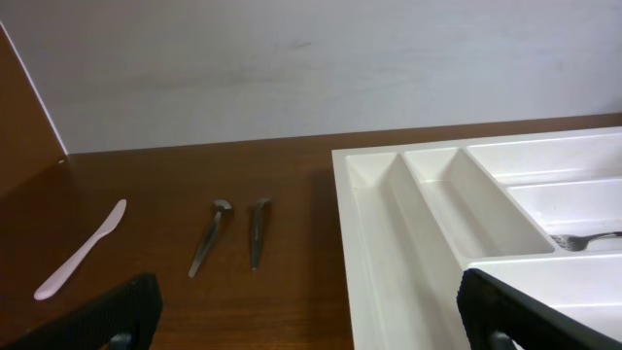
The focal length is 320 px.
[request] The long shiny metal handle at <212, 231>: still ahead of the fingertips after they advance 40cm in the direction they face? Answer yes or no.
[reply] No.
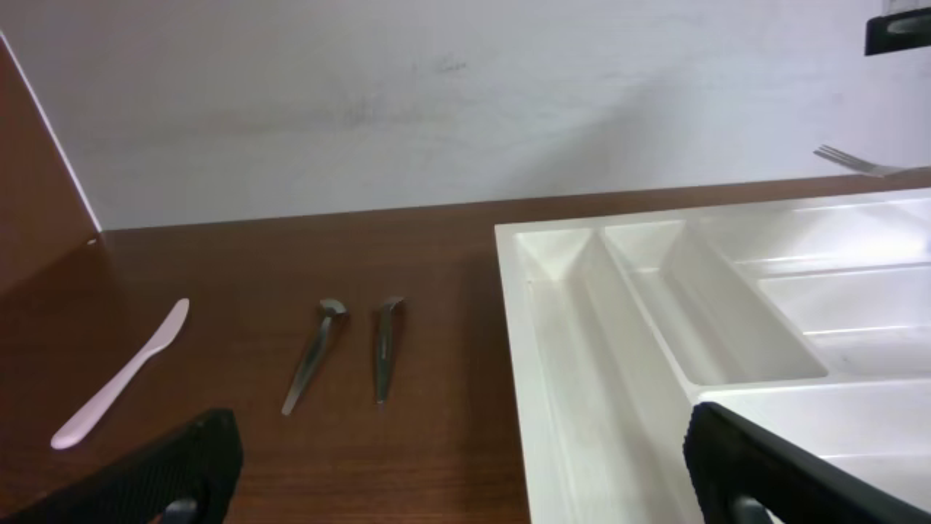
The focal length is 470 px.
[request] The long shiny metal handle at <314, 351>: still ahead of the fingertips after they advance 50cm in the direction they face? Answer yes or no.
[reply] No.
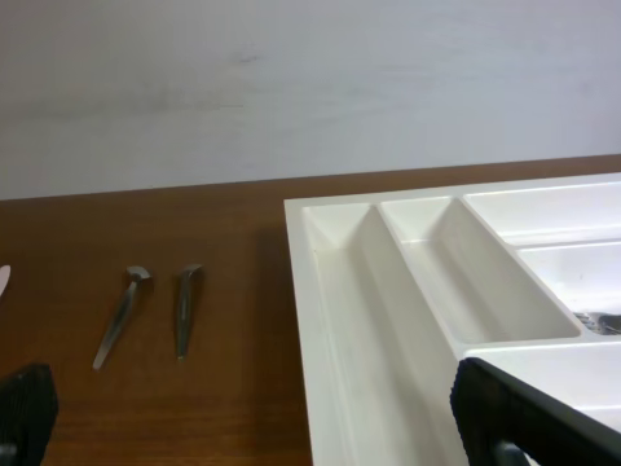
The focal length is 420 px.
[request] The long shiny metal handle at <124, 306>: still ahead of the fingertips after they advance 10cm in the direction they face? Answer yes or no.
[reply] Yes.
